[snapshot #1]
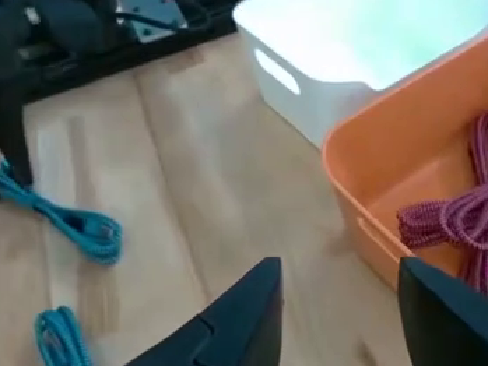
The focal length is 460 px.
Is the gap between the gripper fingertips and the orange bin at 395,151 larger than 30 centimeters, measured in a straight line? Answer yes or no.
No.
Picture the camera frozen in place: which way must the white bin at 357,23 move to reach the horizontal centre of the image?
left
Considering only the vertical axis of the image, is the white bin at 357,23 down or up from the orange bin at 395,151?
up
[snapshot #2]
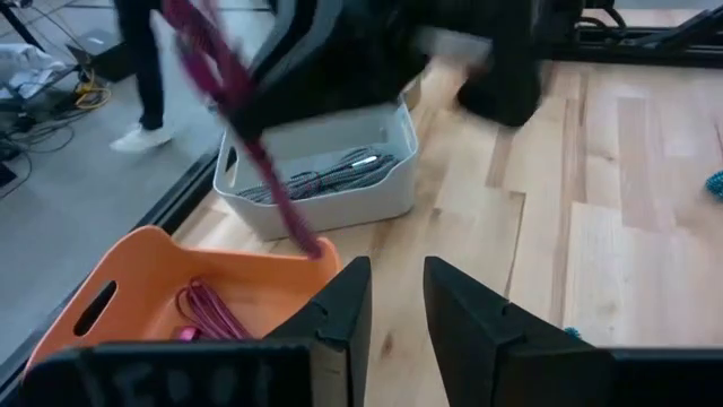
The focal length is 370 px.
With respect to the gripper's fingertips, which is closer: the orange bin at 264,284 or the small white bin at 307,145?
orange bin
